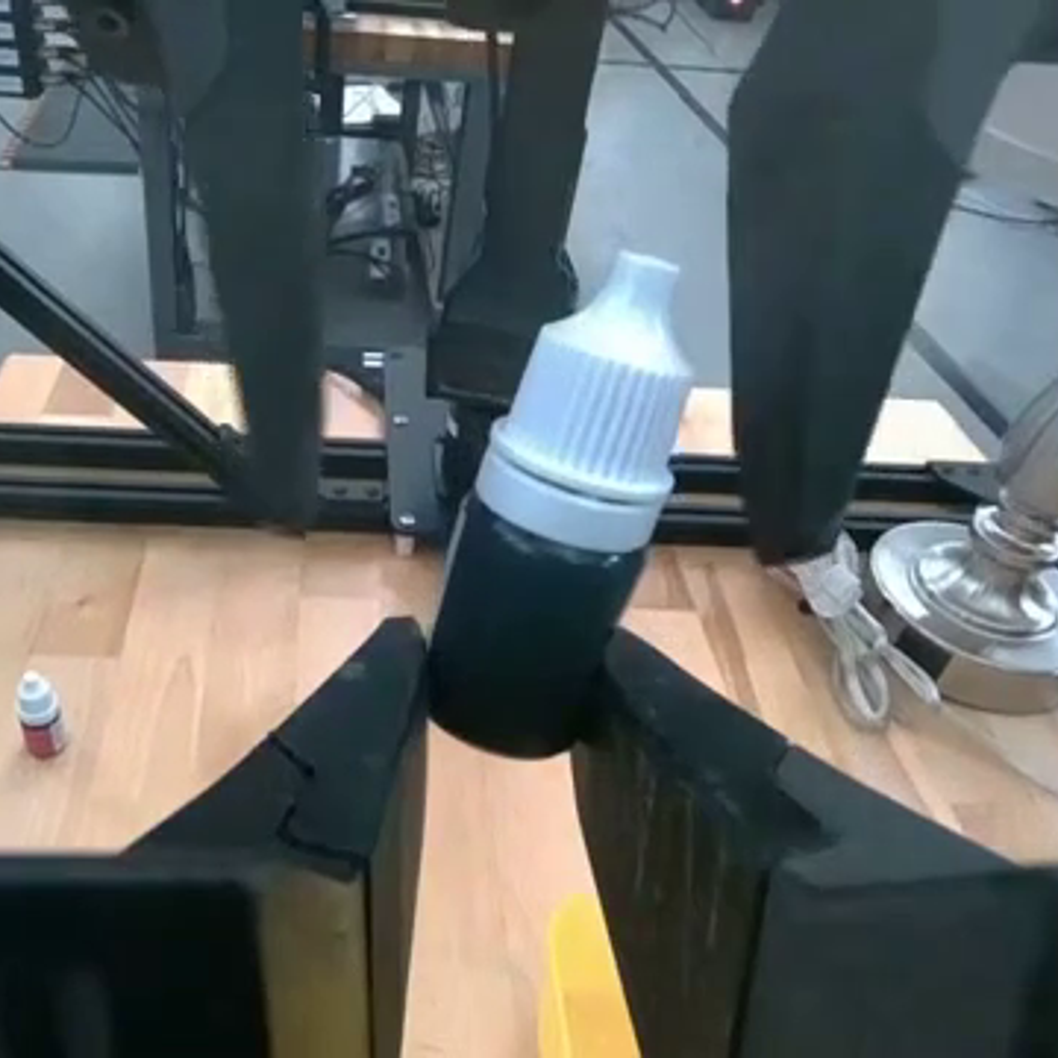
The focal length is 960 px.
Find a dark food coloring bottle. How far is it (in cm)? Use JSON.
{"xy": [556, 524], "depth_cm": 8.7}
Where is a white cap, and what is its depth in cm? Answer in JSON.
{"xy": [577, 468], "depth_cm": 8.7}
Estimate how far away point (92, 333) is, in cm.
51.6
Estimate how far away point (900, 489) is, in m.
0.656
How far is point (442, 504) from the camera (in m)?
0.601
